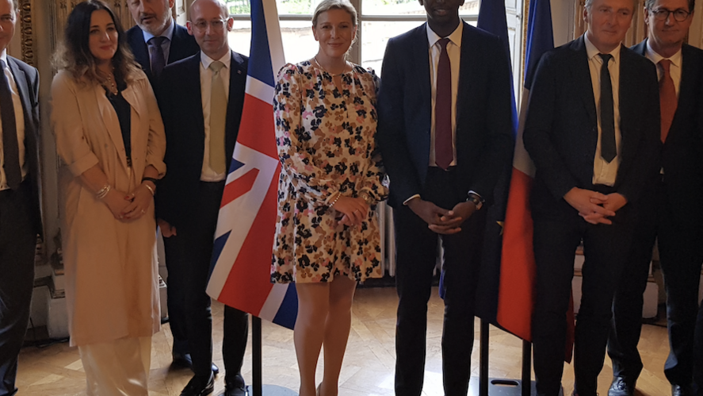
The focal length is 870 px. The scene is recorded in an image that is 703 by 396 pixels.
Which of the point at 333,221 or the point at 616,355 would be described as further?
the point at 616,355

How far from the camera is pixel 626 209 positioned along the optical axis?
3038mm

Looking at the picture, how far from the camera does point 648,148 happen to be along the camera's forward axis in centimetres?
301

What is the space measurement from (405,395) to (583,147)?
111 cm

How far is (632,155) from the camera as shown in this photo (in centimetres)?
299

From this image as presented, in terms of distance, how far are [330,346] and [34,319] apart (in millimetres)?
1892

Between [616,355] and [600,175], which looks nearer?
[600,175]

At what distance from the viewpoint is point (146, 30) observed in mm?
3662

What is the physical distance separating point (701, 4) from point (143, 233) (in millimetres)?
2994

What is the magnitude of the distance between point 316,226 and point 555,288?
885 millimetres

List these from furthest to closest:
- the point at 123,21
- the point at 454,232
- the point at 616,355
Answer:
the point at 123,21, the point at 616,355, the point at 454,232

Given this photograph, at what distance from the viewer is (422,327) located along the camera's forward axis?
3.14m

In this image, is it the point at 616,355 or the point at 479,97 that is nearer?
the point at 479,97

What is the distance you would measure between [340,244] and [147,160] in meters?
0.83

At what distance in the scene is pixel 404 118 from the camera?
3.01m

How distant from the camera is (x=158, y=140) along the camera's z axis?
3.31 m

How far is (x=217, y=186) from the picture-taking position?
11.1ft

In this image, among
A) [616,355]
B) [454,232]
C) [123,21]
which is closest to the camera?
[454,232]

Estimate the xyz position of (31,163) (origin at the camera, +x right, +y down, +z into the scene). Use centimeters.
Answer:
(-115, -13, 317)

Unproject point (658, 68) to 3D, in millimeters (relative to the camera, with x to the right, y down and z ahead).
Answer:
(1162, -489, 3239)

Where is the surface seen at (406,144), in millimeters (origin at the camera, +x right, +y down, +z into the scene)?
(192, -186, 3026)

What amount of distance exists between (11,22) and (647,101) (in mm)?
2223

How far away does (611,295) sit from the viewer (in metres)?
3.13
